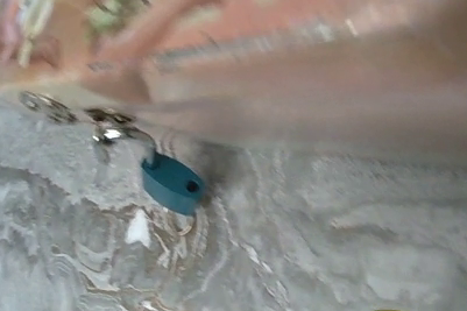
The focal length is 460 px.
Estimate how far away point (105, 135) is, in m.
0.147
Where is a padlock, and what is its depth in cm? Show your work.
Position in the image: (171, 183)
Edges: (142, 170), (201, 199)
Size in pixels = sqrt((201 - 142)^2 + (199 - 170)^2) = 66 px
True size ≈ 2.4 cm
Depth = focal length * true size / size in pixels = 460 * 2.4 / 66 = 16.7 cm
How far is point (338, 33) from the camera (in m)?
0.047
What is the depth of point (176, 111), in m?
0.110
